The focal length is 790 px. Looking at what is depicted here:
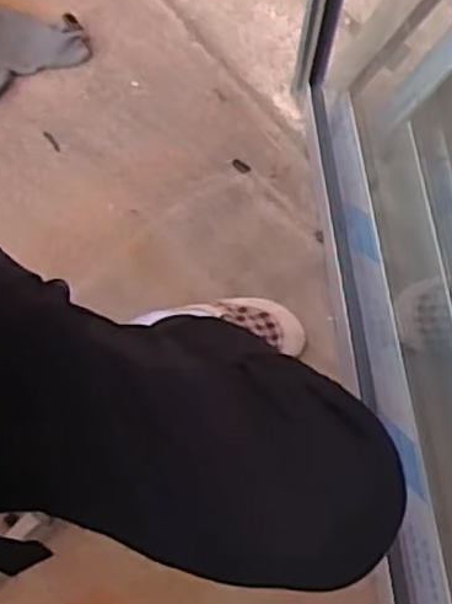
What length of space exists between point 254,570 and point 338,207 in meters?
0.548

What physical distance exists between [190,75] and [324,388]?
0.687m

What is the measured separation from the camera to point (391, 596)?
34.73 inches

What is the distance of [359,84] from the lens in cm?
102.7

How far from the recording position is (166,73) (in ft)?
3.594

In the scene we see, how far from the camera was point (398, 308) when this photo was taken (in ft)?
3.177

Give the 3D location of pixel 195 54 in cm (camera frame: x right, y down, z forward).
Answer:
(-4.1, -34.5, 110.4)

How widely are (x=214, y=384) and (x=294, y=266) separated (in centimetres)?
47.8

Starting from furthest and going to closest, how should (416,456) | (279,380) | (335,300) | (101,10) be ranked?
(101,10) > (335,300) > (416,456) > (279,380)

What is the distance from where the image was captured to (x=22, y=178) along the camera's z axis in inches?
42.55

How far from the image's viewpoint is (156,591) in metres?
0.928

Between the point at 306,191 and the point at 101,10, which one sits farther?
the point at 101,10

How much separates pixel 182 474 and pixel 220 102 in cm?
65.4

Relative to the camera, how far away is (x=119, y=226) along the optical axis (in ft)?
3.409

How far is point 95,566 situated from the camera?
935 millimetres

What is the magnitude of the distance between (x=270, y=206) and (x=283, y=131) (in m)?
0.114

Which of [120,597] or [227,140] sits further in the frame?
[227,140]

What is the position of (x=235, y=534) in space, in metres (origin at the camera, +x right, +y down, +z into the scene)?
(0.008, 0.152, 0.537)

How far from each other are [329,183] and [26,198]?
0.395 m

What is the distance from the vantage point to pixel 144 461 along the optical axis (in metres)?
0.555

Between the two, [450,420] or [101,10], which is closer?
[450,420]

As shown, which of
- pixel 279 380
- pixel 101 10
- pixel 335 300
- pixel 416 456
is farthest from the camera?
pixel 101 10

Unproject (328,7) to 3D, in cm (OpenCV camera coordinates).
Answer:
(12.2, -35.3, 92.7)
